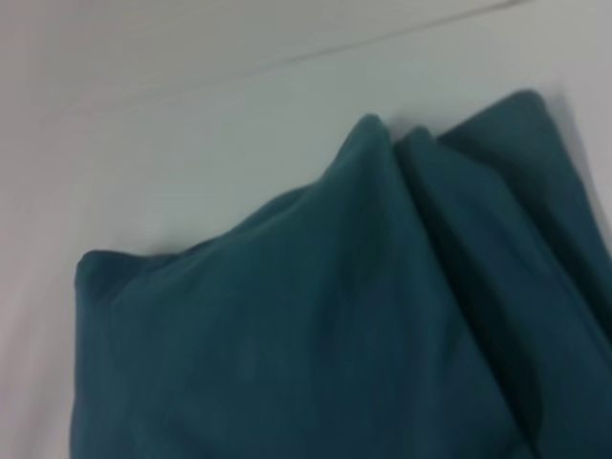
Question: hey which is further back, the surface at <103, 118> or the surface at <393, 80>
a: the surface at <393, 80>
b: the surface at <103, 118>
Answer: b

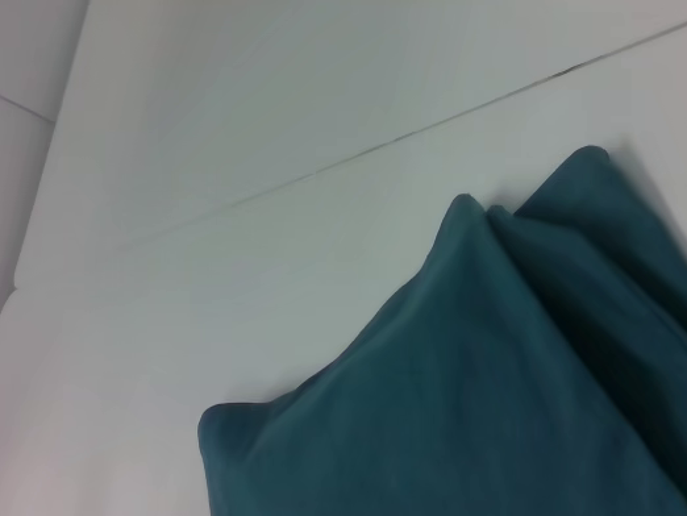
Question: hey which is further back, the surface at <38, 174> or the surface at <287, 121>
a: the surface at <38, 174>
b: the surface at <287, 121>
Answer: a

